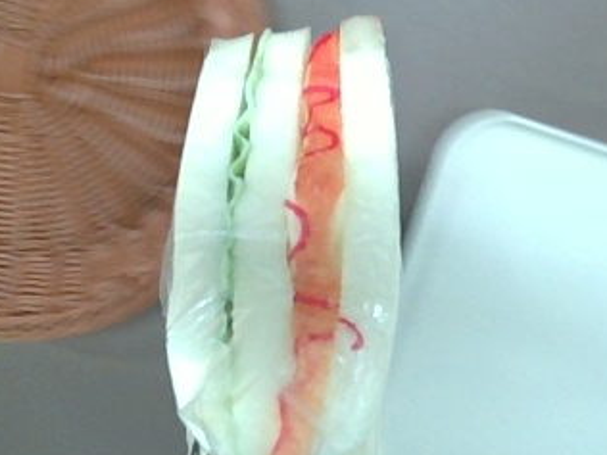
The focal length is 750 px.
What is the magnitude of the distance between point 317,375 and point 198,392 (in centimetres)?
2.2

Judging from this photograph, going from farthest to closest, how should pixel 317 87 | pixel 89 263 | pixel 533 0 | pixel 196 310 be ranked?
pixel 89 263 → pixel 533 0 → pixel 317 87 → pixel 196 310

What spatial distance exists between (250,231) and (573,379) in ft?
1.192

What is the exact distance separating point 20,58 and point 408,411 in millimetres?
310

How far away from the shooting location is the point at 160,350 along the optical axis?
47.0 centimetres

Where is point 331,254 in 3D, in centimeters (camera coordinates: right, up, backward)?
(0.6, -0.5, -14.4)

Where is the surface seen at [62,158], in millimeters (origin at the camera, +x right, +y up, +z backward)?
(-138, 40, -434)

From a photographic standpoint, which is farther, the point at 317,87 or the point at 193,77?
the point at 193,77

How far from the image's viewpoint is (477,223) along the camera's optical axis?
0.435m

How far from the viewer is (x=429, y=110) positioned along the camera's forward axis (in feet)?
1.398

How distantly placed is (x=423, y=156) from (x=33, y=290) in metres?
0.237

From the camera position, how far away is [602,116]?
0.418 m

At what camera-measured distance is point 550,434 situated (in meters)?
0.459

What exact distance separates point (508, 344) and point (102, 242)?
25.0 centimetres

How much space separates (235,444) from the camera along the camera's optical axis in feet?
0.437

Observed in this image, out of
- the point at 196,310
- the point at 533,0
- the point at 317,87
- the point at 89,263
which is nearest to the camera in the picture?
the point at 196,310

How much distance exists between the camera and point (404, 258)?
444 millimetres

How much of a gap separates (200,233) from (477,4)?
313 millimetres

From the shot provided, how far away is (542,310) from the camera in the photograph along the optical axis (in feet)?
1.453

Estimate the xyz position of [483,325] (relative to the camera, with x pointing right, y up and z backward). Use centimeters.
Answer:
(10.9, -6.0, -44.8)

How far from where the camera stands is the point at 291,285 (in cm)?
14.2

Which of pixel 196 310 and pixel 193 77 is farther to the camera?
pixel 193 77

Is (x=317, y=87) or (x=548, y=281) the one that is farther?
(x=548, y=281)
